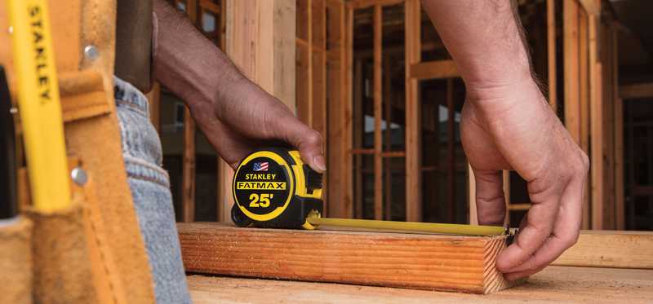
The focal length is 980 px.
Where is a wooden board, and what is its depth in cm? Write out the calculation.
Location: (347, 257)
Endpoints: (183, 248), (508, 282)
Apparent size = √((508 − 183)² + (282 − 248)²) = 327 px
Physical size ≈ 29.0 cm
Distance from the camera = focal length × physical size ÷ apparent size = 980 × 29.0 ÷ 327 = 86.9 cm
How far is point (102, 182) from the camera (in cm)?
57.9
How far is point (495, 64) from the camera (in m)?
0.81
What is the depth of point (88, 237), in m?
0.56
